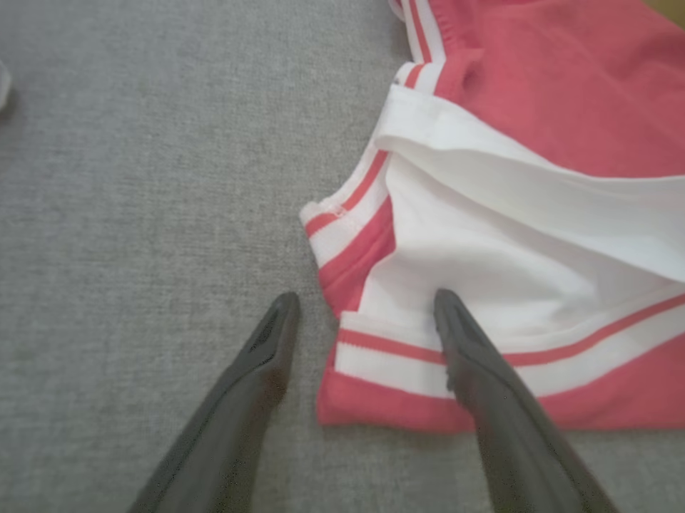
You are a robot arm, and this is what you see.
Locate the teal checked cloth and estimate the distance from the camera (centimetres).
not in the image

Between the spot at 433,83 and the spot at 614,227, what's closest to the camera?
the spot at 614,227

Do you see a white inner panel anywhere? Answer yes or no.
yes

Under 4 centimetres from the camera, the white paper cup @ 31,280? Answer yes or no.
not in view

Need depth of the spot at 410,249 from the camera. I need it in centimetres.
about 9.7 centimetres

